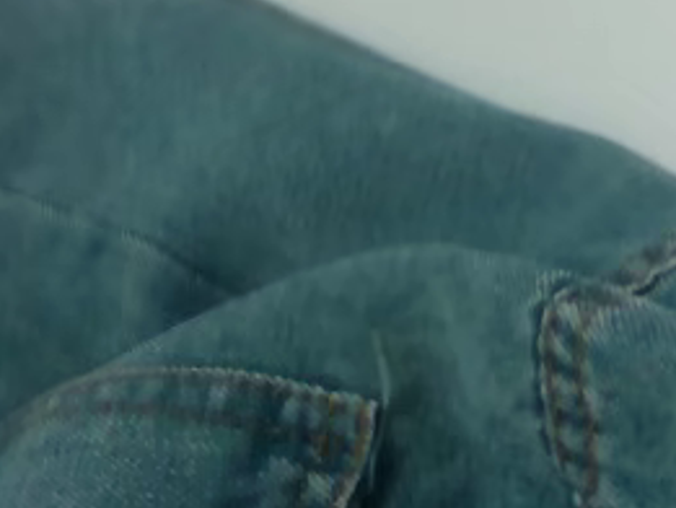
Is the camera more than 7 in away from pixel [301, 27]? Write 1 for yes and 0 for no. 1
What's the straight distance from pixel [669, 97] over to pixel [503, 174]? ~1.5 in
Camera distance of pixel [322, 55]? I'd say 12.8 in.
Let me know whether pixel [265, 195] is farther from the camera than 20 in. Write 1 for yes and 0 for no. 0
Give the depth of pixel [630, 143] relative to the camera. It's 12.0 in away.
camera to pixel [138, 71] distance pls The depth is 13.1 in.
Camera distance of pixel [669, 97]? Pixel [669, 97] sits about 12.2 in away.
